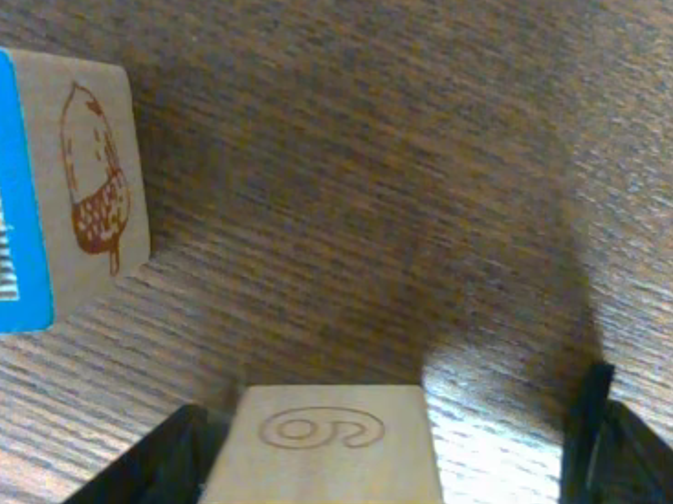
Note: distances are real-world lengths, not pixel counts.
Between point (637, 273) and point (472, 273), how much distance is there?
27 millimetres

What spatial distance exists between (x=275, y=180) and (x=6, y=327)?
43mm

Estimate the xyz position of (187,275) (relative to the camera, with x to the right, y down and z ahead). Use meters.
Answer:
(-0.024, 0.004, 0.098)

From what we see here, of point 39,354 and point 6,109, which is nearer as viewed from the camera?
point 6,109

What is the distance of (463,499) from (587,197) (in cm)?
5.6

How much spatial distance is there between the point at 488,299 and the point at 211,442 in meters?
0.049

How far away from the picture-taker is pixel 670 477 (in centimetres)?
6.7

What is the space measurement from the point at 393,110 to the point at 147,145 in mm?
38

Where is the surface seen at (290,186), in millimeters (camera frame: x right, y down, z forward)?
(-7, -10, 94)

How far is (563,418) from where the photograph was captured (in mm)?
101

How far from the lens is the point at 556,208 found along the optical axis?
9.3 cm

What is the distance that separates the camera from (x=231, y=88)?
0.297 ft

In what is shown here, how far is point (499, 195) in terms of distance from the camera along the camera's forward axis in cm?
9.3

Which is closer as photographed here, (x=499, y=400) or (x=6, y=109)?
(x=6, y=109)

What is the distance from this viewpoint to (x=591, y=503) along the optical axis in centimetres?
8.2

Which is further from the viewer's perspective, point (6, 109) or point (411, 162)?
point (411, 162)

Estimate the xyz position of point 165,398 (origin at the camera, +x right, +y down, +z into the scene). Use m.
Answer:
(-0.029, 0.025, 0.103)

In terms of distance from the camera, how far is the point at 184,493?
7.9cm

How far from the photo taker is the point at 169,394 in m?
0.103

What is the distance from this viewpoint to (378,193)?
0.306ft

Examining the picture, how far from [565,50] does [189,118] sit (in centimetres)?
5.8
